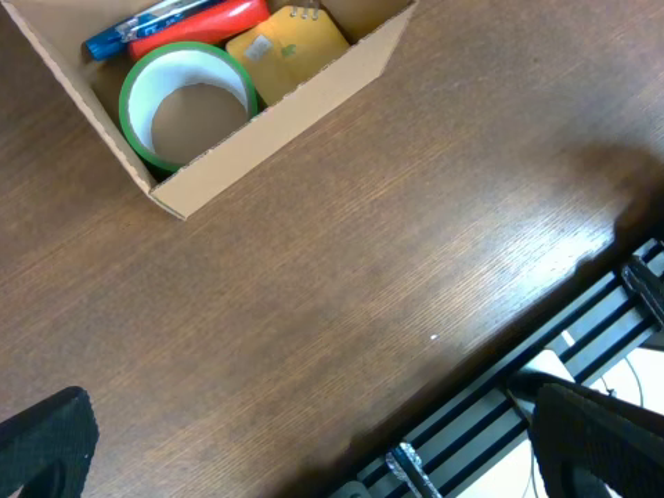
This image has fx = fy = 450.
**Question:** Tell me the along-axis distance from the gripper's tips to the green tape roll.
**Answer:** The green tape roll is 0.267 m ahead.

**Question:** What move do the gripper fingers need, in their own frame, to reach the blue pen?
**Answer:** I'd say 0.146 m to the left, 0.065 m up and 0.266 m forward.

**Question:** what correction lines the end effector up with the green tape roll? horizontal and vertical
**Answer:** Move 0.092 m to the left and 0.052 m up to align with the green tape roll.

